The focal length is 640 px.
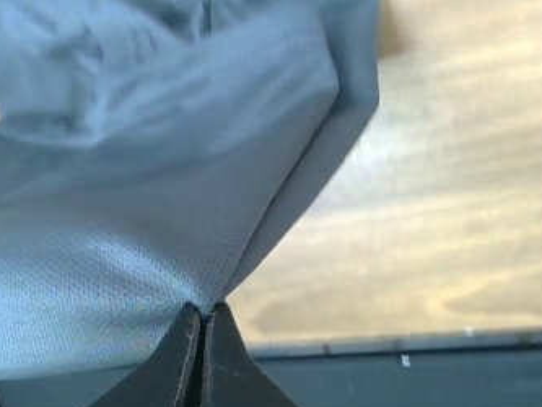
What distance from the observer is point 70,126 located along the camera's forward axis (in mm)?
334

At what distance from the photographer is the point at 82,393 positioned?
0.429m

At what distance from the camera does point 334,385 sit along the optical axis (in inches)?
14.02

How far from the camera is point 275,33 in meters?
0.273

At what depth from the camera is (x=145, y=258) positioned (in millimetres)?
151

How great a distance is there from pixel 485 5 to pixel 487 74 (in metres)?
0.027

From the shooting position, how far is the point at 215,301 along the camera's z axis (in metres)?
0.146

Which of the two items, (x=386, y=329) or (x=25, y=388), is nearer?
(x=386, y=329)

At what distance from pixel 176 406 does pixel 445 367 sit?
27.0 centimetres

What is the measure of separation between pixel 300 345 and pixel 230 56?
16.6 centimetres

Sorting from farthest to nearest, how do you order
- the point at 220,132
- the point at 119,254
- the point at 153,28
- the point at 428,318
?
the point at 428,318 > the point at 153,28 > the point at 220,132 > the point at 119,254

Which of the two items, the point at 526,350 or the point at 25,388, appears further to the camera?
the point at 25,388

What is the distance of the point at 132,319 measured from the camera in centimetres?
15.1

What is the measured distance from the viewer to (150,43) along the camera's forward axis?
0.993 feet

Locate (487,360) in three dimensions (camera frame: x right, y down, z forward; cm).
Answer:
(10.8, 7.9, 32.1)

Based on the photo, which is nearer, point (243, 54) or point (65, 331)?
point (65, 331)

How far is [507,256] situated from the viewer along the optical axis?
11.80 inches

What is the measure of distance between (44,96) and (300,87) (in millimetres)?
152

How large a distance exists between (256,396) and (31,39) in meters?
0.291

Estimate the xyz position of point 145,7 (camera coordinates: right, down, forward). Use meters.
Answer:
(-0.059, -0.091, 0.300)

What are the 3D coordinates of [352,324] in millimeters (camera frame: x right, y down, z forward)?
(43, 65, 340)

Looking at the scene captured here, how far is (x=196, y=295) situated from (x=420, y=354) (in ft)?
0.716

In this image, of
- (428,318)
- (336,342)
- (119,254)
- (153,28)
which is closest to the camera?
(119,254)
